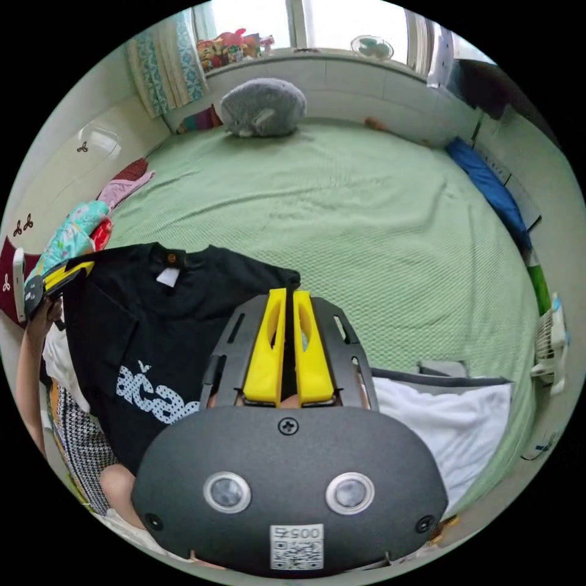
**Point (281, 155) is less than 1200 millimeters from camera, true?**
Yes.

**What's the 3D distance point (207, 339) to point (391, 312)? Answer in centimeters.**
31.1 centimeters or so.

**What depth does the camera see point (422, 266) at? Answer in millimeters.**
283 millimeters.

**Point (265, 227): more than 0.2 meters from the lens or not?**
Yes.

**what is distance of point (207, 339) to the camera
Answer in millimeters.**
The depth is 263 millimeters.

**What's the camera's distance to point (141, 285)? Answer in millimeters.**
The depth is 301 millimeters.

